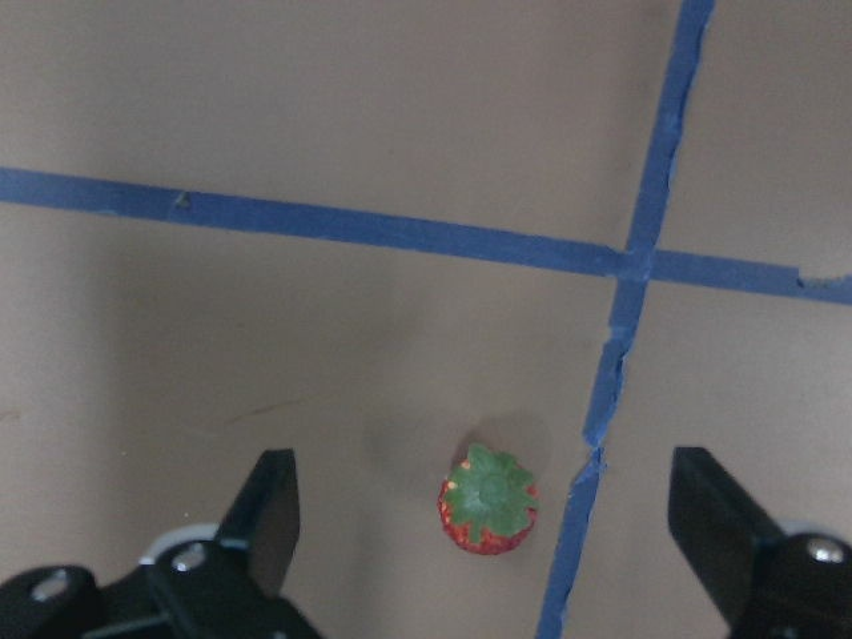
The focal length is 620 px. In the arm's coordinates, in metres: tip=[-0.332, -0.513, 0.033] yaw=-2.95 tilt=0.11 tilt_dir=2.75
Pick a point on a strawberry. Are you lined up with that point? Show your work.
Strawberry: at (486, 499)
Going straight down, the gripper lands at: (462, 401)
Offset right in the picture ≈ 0.004 m
Offset up in the picture ≈ -0.021 m
Picture right, in the arm's axes = (cos(yaw), sin(yaw)) = (cos(-2.95), sin(-2.95)) = (-0.982, -0.190)
Picture up, in the arm's axes = (-sin(yaw), cos(yaw)) = (0.190, -0.982)
Move = offset right · picture right + offset up · picture up = 0.004 · (-0.982, -0.190) + (-0.021) · (0.190, -0.982) = (-0.008, 0.020) m
Target = tip + move = (-0.332, -0.513) + (-0.008, 0.020) = (-0.340, -0.493) m
Length of the move = √((-0.008)² + 0.020²) = 0.022 m
Lined up (within 0.02 m)? 0.022 ≥ 0.02, so no
